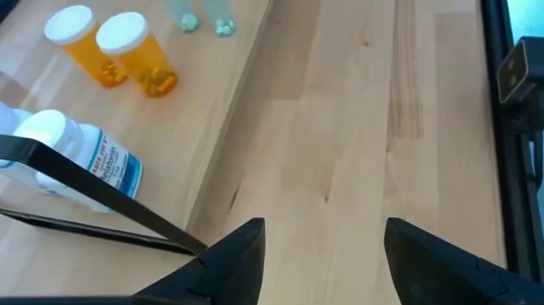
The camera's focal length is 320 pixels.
- Tell me the along-axis distance from the gripper's tips to the white bottle near x=79, y=141. I need it in metres. Digits only.
= 0.115
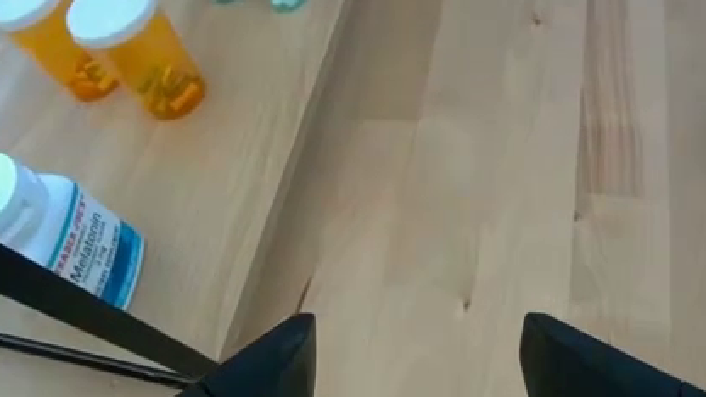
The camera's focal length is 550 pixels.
- Tell me the along-axis distance from the gripper's tips to the white bottle near x=24, y=207. I need it in metres. Digits only.
= 0.101
